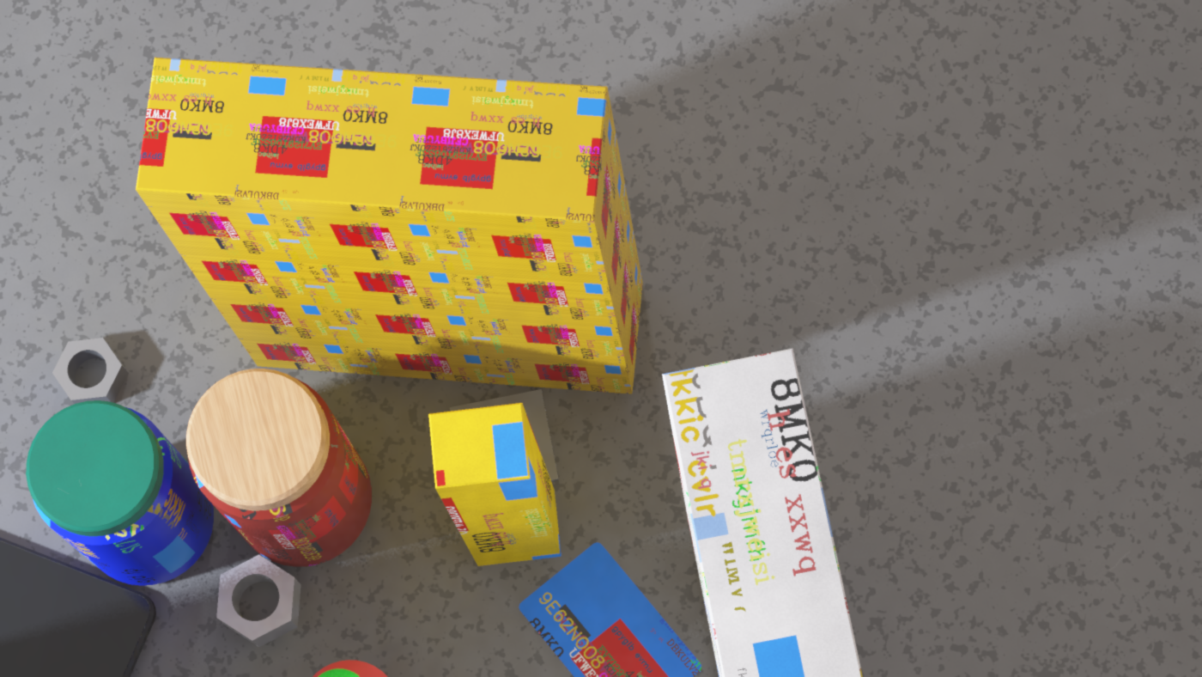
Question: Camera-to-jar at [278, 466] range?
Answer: ~1.37 metres

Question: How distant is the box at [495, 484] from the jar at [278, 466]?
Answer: ~0.11 metres

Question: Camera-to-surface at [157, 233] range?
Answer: ~1.56 metres

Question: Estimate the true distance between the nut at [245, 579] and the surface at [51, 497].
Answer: ~0.14 metres

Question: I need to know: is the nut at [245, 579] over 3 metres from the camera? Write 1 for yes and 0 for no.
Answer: 0

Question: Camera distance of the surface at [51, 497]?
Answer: ~1.39 metres

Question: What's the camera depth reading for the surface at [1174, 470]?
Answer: ~1.49 metres

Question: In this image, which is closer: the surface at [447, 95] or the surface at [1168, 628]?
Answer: The surface at [447, 95]

